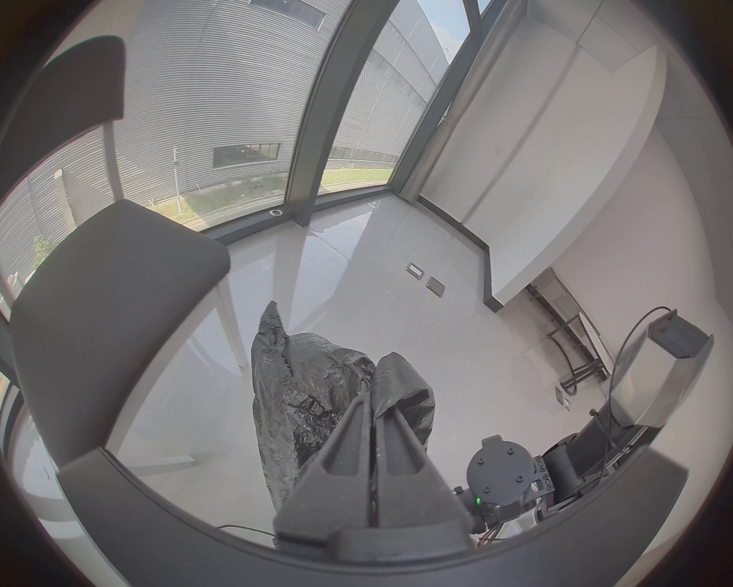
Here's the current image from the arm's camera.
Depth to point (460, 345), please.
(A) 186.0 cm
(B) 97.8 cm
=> (B) 97.8 cm
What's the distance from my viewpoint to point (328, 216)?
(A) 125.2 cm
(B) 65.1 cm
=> (A) 125.2 cm
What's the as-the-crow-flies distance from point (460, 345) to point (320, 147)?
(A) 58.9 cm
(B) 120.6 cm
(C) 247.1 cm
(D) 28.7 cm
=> (B) 120.6 cm
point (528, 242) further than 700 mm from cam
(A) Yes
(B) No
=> (A) Yes
